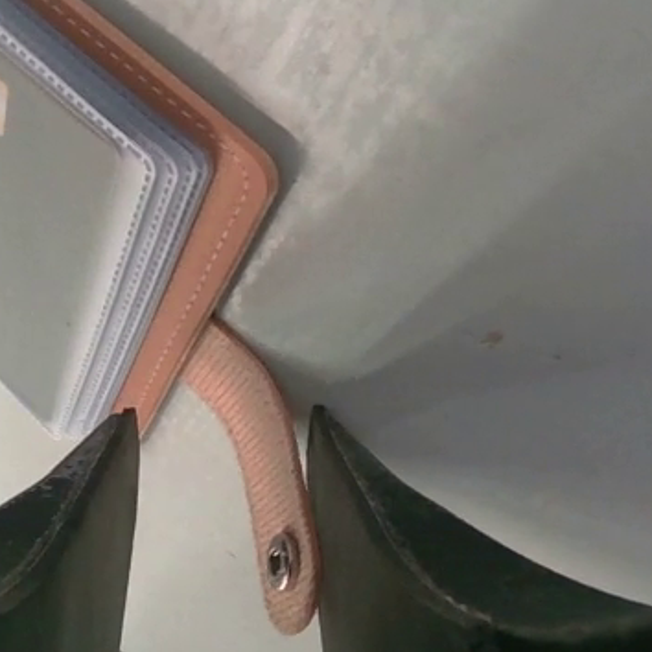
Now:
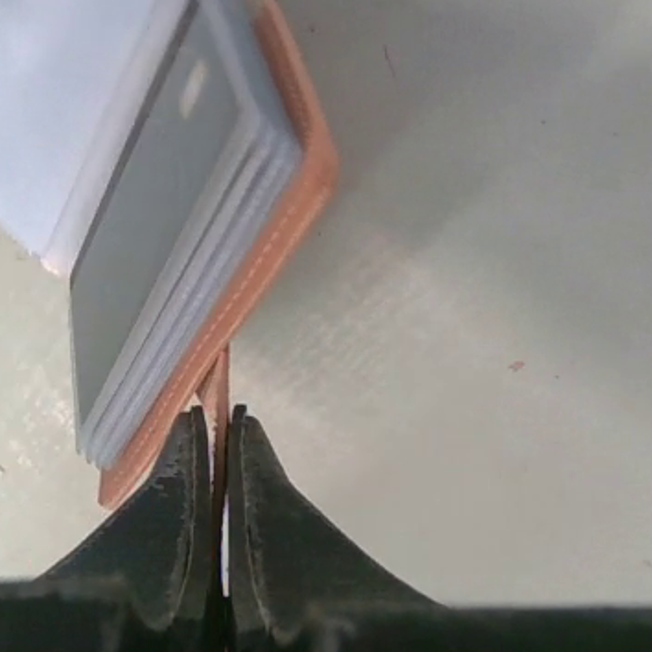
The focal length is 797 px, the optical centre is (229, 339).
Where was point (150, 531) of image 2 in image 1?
on the gripper
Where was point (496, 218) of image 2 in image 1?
[413, 98]
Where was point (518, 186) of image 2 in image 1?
[437, 37]
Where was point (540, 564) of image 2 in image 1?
hidden
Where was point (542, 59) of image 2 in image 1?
out of view
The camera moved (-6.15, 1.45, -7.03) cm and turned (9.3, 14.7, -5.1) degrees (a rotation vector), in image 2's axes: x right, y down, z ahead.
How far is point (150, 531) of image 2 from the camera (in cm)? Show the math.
Same point in image 1: it moves with the camera, so can't triangulate
Depth by eye ≈ 8.9 cm
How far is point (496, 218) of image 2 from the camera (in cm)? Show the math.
Same point in image 1: (413, 98)
Lens distortion: small
Without the rotation = (413, 98) rotated by (-9.3, -14.7, 5.1) degrees = (216, 246)
Disparity in x = 216 - 496 = -280 px
Pixels from centre = 216 - 229 = -13 px
Depth = (focal length * move right - pixels from centre * move ahead) / disparity = (797 * (-6.15) - (-13) * (-7.03)) / (-280) = (-4901.55 - 91.39) / (-280) = -4992.94 / (-280) = 17.8 cm
